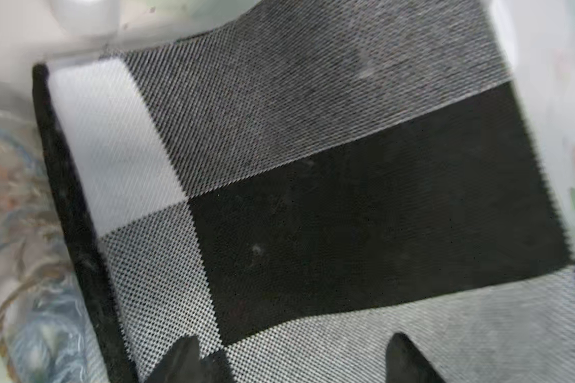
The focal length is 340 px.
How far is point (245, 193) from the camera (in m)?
0.166
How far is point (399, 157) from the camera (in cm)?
15.7
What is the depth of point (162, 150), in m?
0.163
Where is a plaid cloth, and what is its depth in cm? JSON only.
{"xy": [300, 192], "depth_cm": 16.8}
